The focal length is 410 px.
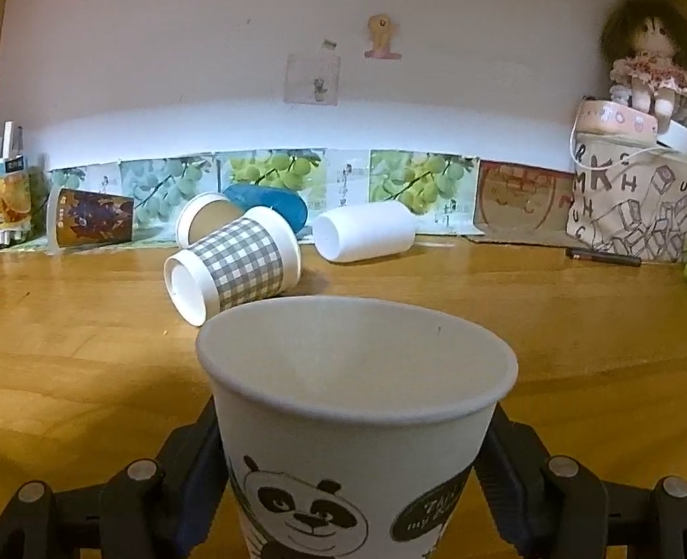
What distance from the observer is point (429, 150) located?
0.541 metres

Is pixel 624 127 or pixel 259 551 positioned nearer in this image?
pixel 259 551

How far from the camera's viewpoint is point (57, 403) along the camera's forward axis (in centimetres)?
18.3

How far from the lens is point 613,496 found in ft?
0.213

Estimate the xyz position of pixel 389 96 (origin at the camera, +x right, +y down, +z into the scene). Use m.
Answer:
(0.061, -0.247, 0.514)

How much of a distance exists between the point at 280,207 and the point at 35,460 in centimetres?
37.1

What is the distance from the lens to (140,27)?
0.457 metres

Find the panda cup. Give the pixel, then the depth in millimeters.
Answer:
[355, 456], 63 millimeters

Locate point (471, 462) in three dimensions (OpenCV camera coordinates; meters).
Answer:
(0.027, 0.039, 0.078)

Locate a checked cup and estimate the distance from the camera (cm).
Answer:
(235, 269), 27.0 cm

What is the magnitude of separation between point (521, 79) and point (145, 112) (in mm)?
544

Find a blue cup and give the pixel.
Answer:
(269, 203)

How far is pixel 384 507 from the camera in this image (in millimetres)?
67

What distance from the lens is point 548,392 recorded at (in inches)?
8.28

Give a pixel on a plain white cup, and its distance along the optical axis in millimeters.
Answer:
[365,231], 398 millimeters

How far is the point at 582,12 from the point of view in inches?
18.11

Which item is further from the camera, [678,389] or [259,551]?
[678,389]

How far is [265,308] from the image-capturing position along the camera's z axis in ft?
0.343

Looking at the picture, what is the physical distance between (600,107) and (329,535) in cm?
58.6

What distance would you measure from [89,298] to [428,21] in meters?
0.530

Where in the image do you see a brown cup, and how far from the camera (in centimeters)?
(205, 219), 37.0 centimeters

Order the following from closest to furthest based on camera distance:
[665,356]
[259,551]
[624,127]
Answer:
[259,551] → [665,356] → [624,127]
